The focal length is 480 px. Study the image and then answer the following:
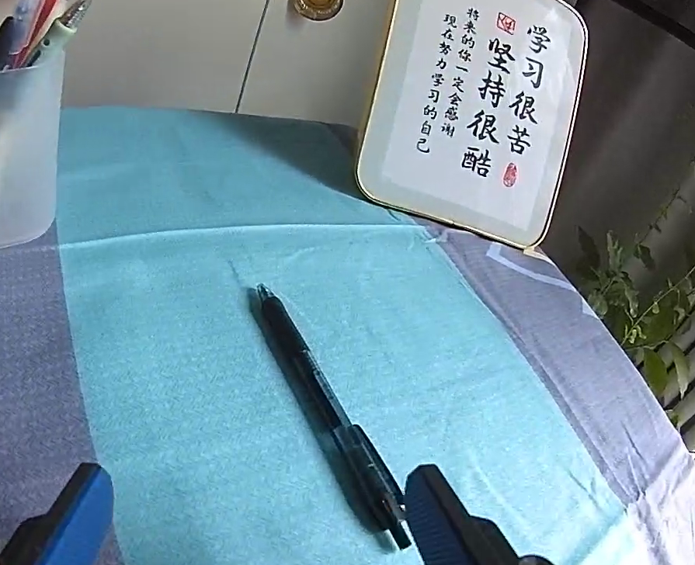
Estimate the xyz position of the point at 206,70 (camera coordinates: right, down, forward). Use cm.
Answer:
(-17.0, -28.1, 55.6)

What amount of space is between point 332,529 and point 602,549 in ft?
0.510

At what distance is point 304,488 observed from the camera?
0.544ft

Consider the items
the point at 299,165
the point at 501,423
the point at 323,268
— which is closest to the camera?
the point at 501,423

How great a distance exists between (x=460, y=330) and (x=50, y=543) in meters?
0.250

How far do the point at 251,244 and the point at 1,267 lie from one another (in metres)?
0.134

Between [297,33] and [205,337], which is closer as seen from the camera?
[205,337]

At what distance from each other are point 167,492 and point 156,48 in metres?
0.540

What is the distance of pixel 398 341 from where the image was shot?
0.251 metres

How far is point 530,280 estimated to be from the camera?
1.242 feet

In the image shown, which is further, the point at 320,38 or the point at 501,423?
the point at 320,38

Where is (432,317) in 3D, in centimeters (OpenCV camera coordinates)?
(5.0, 2.0, 28.0)

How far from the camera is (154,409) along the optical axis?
165mm

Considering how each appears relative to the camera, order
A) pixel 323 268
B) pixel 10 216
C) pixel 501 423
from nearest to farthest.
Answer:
pixel 10 216 < pixel 501 423 < pixel 323 268

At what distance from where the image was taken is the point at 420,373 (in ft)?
0.785

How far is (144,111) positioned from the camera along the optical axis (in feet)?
1.157

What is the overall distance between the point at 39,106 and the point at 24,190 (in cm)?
4.4

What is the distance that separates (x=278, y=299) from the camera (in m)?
0.228

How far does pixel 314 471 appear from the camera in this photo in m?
0.173

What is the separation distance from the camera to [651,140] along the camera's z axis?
68.1 cm

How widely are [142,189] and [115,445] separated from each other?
0.564 feet

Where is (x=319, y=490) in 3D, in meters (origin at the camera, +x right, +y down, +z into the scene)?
(-0.009, 0.078, 0.168)

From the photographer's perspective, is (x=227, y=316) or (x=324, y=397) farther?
(x=227, y=316)
